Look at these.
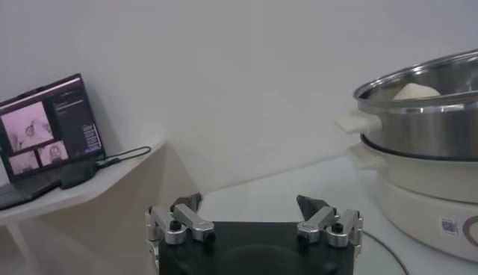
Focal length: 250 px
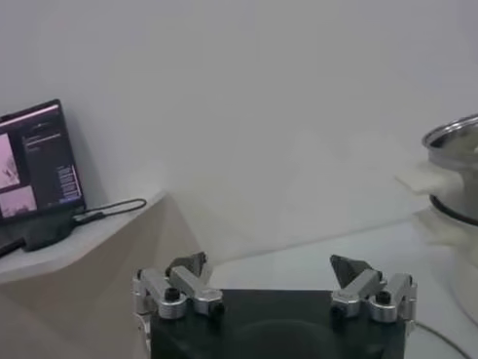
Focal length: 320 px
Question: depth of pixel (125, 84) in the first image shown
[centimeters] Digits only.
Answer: 72.7

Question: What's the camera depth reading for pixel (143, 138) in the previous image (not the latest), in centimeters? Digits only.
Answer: 76.5

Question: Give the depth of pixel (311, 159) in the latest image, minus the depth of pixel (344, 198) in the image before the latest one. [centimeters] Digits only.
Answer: 16.1

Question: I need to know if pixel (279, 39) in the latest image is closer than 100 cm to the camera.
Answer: yes

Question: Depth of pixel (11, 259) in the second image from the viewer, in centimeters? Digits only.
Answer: 50.8

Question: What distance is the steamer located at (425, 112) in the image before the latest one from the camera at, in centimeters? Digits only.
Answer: 27.5

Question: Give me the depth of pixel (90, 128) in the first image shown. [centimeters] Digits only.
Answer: 73.0

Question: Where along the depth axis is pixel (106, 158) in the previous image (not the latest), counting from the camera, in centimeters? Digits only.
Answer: 67.0

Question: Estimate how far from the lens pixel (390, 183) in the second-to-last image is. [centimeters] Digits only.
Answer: 37.0

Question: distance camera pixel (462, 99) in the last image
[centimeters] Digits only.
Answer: 58.9

